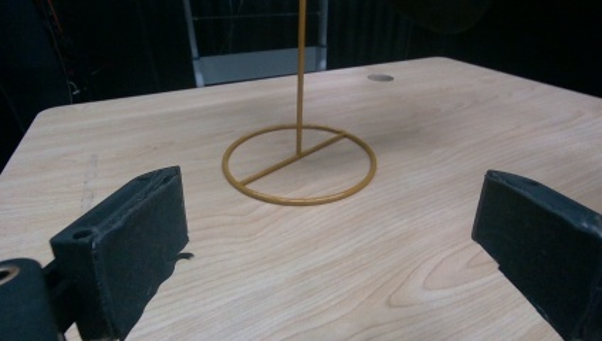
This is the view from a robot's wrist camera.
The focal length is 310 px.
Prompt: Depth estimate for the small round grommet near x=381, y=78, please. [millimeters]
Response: 591mm

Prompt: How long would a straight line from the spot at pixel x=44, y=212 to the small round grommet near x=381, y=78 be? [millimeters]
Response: 541mm

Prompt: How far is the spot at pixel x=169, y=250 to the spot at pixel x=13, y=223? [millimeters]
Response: 257mm

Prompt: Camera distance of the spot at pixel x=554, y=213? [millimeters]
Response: 67mm

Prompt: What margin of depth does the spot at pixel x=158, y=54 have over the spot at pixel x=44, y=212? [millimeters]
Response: 1291mm

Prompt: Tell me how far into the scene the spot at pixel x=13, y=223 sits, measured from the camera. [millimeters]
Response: 246mm

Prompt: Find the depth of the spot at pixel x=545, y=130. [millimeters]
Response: 396mm

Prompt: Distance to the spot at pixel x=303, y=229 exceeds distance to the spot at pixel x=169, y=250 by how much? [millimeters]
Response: 158mm

